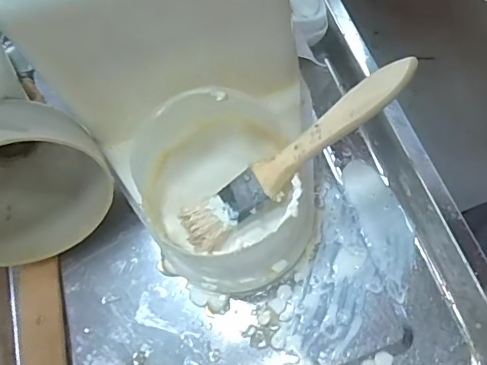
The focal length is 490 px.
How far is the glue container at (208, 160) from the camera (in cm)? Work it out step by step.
Opposite edges: (225, 87), (225, 294)
Actual size across the line of sight: about 12.2 cm
Size in the image = 294 - 87 = 207 px
Distance from the camera = focal length * actual size / size in the image = 490 * 12.2 / 207 = 28.9 cm
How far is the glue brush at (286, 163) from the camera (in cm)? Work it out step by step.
Opposite edges: (187, 238), (416, 70)
Actual size across the line of sight: about 14.7 cm
Size in the image = sqrt((416 - 187)^2 + (238 - 70)^2) = 284 px
Distance from the camera = focal length * actual size / size in the image = 490 * 14.7 / 284 = 25.4 cm
